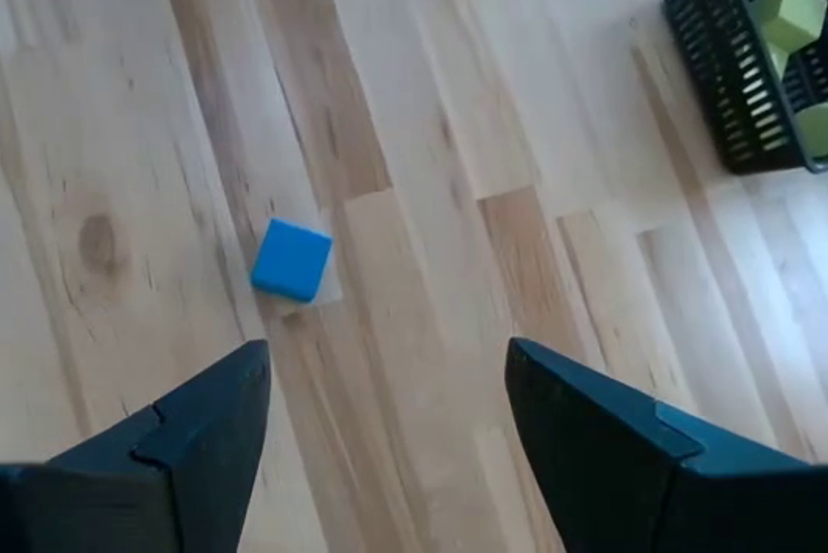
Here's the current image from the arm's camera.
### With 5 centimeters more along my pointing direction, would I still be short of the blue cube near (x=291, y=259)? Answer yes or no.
yes

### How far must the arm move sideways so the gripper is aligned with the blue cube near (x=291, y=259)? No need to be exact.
left 0.04 meters

